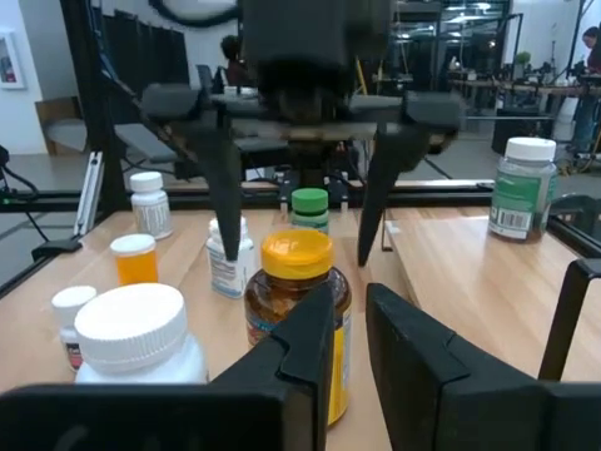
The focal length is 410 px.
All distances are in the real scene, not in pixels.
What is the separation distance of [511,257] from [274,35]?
0.370 meters

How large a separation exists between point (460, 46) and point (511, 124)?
1.010m

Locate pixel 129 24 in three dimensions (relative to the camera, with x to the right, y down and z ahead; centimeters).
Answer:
(-194.1, -228.9, 467.7)

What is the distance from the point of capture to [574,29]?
12.859 feet

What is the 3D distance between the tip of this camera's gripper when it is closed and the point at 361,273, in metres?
0.399

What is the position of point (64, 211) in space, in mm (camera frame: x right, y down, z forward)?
(-426, -26, 747)

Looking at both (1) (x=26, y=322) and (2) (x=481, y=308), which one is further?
(1) (x=26, y=322)

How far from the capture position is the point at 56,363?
1.226 feet

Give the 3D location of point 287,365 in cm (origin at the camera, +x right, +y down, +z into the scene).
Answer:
(-0.2, 2.2, 6.3)

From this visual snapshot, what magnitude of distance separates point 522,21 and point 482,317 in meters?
4.856

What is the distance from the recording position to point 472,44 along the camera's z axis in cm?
425.3

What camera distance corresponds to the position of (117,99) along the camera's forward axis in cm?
70.6

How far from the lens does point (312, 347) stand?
6.9 cm

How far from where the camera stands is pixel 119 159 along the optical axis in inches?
29.03

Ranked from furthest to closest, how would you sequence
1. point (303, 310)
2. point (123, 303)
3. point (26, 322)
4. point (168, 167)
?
point (168, 167) > point (26, 322) > point (123, 303) > point (303, 310)

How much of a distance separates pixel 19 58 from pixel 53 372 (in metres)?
5.084

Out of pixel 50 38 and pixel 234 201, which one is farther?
pixel 50 38

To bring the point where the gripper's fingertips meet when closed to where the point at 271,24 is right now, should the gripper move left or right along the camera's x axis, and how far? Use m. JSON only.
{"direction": "left", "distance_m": 0.027}

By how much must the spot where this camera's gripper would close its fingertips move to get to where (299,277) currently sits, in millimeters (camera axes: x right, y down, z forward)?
(-15, 12, 132)

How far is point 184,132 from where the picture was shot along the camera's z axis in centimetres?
22.8

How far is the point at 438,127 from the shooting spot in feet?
0.717

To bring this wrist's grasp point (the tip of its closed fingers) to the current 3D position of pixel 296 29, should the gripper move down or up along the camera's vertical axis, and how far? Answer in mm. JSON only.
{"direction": "up", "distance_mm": 105}

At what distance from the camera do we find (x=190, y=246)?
0.603 m

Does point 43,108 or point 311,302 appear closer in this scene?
point 311,302

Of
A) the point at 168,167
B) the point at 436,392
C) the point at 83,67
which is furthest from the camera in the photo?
the point at 168,167

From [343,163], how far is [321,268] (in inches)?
23.31

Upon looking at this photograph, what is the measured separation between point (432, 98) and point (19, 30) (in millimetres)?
5298
